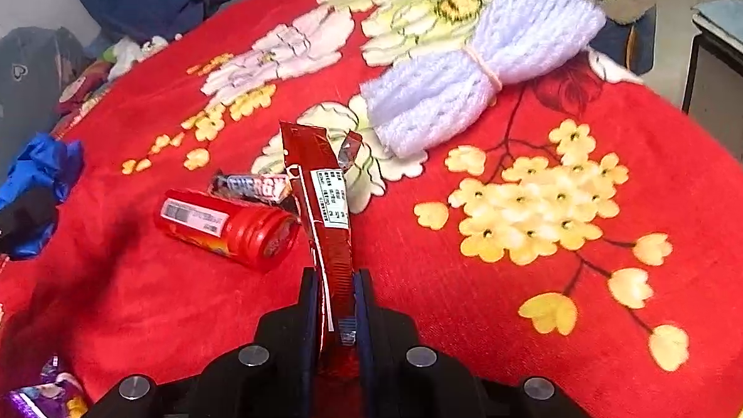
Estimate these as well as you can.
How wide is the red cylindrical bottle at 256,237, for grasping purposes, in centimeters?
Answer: I'd estimate 2.8 centimeters.
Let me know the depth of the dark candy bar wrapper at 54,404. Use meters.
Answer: Estimated at 0.140 meters.
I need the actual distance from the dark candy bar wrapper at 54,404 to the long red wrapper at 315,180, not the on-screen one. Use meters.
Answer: They're about 0.187 meters apart.
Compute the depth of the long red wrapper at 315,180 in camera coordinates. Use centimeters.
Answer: Its depth is about 14.1 centimeters.
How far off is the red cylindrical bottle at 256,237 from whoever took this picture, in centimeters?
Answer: The depth is 17.4 centimeters.
